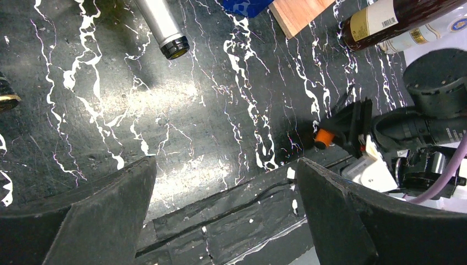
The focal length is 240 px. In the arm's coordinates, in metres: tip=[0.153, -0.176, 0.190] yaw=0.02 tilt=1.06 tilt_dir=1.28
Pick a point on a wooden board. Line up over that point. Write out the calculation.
Wooden board: pixel (296, 12)
Where the gripper would land: (159, 161)
Gap right in the picture ≈ 0.225 m
Gap up in the picture ≈ 0.263 m
Picture right, in the arm's axes = (cos(yaw), sin(yaw)) = (cos(0.02), sin(0.02)) = (1.000, 0.020)
Picture up, in the arm's axes = (-sin(yaw), cos(yaw)) = (-0.020, 1.000)
Move = gap right · picture right + gap up · picture up = 0.225 · (1.000, 0.020) + 0.263 · (-0.020, 1.000) = (0.220, 0.268) m
Goal = tip + move = (0.153, -0.176) + (0.220, 0.268) = (0.373, 0.092) m
Length of the move = √(0.220² + 0.268²) = 0.347 m
Lined up before moving (within 0.02 m)? 0.347 ≥ 0.02, so no
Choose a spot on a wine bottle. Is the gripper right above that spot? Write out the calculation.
Wine bottle: pixel (390, 16)
Where the gripper would land: (159, 161)
Gap right in the picture ≈ 0.366 m
Gap up in the picture ≈ 0.252 m
Picture right, in the arm's axes = (cos(yaw), sin(yaw)) = (cos(0.02), sin(0.02)) = (1.000, 0.020)
Picture up, in the arm's axes = (-sin(yaw), cos(yaw)) = (-0.020, 1.000)
Move = gap right · picture right + gap up · picture up = 0.366 · (1.000, 0.020) + 0.252 · (-0.020, 1.000) = (0.361, 0.259) m
Goal = tip + move = (0.153, -0.176) + (0.361, 0.259) = (0.514, 0.083) m
Length of the move = √(0.361² + 0.259²) = 0.444 m
Lined up (within 0.02 m)? 0.444 ≥ 0.02, so no
